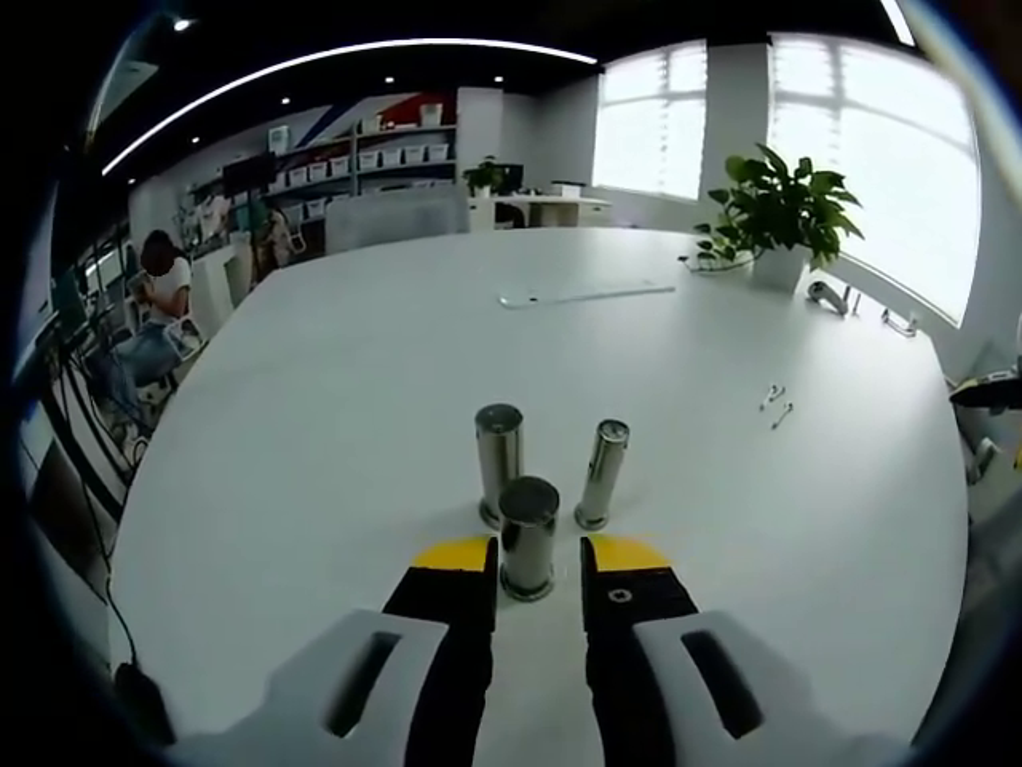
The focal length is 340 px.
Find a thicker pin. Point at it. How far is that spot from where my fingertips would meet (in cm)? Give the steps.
Where the fingertips would meet: at (542, 548), depth ≈ 11.6 cm
Thicker pin: at (499, 459), depth ≈ 13.8 cm
Ahead = object depth - fingertip depth = 13.8 - 11.6 = 2.2 cm
Right of the fingertips ≈ -1.7 cm
Down from the fingertips ≈ -3.0 cm
Straight-line distance = √(ahead² + right² + down²) = √(2.2² + (-1.7)² + (-3.0)²) = 4.1 cm
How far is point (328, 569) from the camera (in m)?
0.129
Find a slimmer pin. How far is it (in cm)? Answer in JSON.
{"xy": [602, 472], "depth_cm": 13.9}
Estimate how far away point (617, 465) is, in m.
0.138
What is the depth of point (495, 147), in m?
4.150
